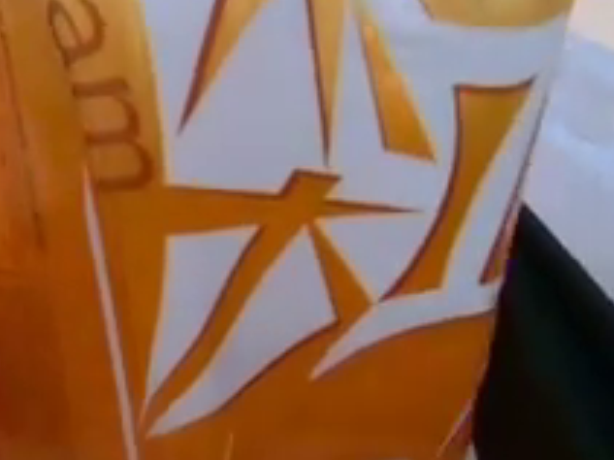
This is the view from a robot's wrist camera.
The label @ (x=292, y=283) has a depth from the camera of 3.3 inches.
A straight line from the label @ (x=292, y=283) to the spot at (x=603, y=391) would be 1.2 inches long.
The spot at (x=50, y=443) is at a depth of 3.7 inches.
The camera sees the spot at (x=184, y=443) at a depth of 3.5 inches.
